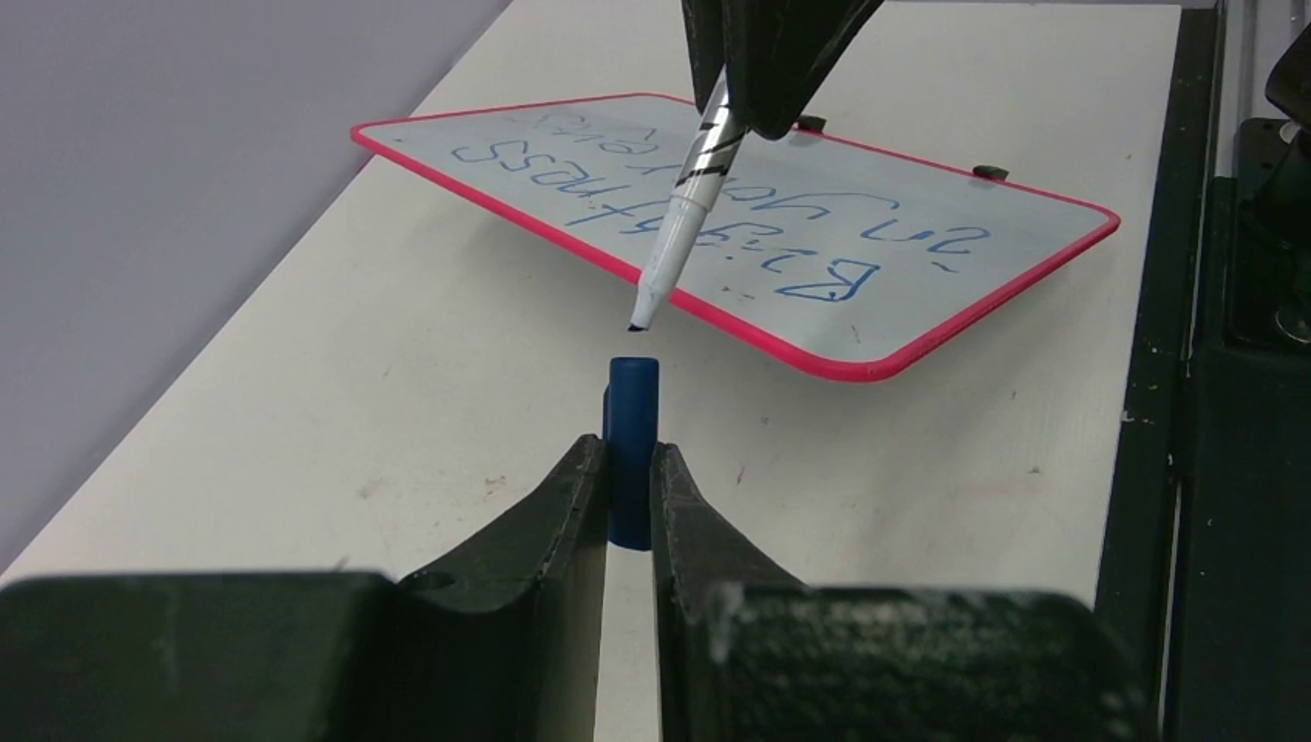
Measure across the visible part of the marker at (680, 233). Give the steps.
Actual size ≈ 5.0 cm
Edges: (643, 330), (729, 110)
Size in pixels = √((729 − 643)² + (330 − 110)²) = 236 px
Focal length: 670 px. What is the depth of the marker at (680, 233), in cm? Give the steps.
Distance = focal length × actual size / size in pixels = 670 × 5.0 / 236 = 14.2 cm
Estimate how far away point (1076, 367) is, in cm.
40.2
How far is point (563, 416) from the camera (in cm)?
47.1
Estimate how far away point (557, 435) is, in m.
0.463
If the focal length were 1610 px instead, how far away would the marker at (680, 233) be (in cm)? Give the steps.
Distance = focal length × actual size / size in pixels = 1610 × 5.0 / 236 = 34.1 cm
